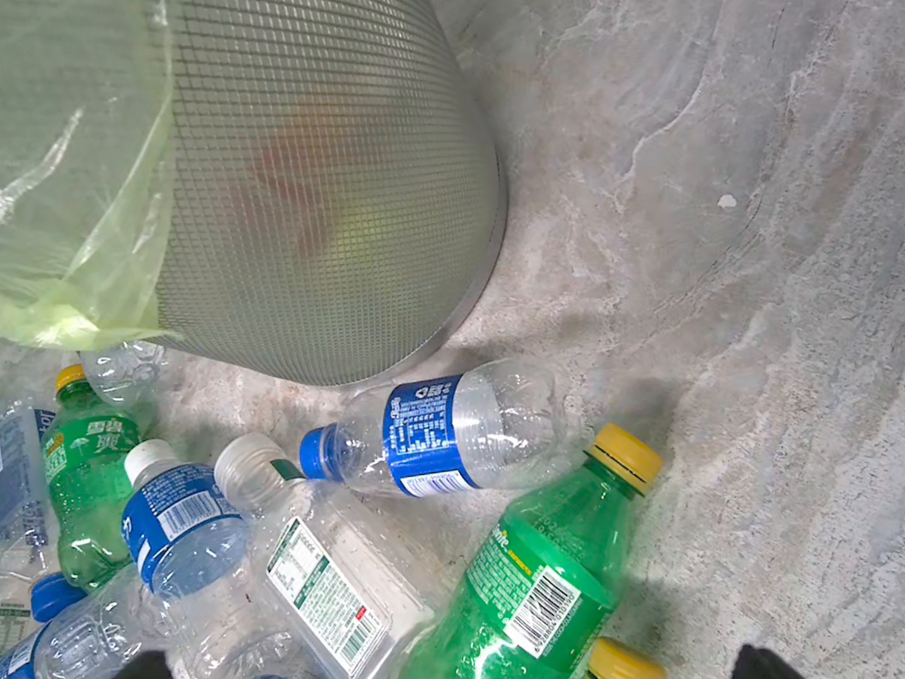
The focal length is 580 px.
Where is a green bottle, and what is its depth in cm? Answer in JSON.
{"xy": [92, 437], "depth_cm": 39.6}
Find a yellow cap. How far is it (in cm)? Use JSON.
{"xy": [623, 452], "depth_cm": 25.1}
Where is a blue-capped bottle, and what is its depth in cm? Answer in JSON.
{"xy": [474, 430], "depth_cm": 27.1}
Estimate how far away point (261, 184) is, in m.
0.199
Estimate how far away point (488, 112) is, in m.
0.388
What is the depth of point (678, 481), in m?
0.280
